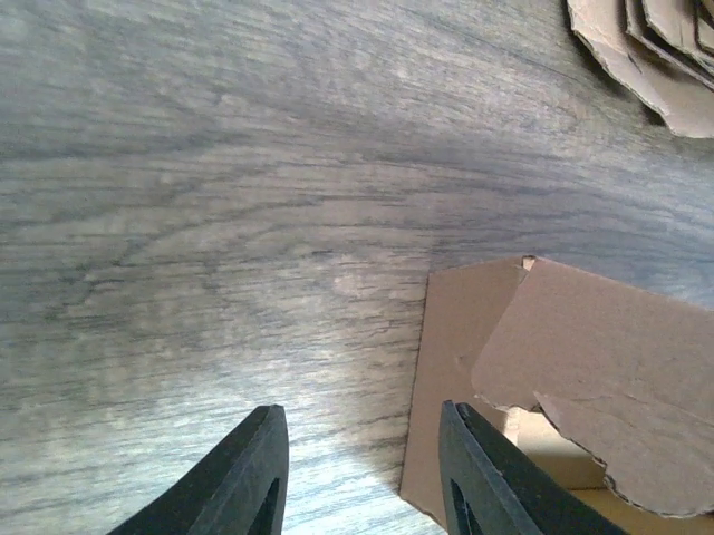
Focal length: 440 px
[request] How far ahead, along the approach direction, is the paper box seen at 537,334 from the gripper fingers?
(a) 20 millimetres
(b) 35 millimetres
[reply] b
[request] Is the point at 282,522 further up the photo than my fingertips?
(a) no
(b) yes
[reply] a
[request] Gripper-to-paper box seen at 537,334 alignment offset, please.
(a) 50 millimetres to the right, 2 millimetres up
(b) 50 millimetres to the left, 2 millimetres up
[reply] a
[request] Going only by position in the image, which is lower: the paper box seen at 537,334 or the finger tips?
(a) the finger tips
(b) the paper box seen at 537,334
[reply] a
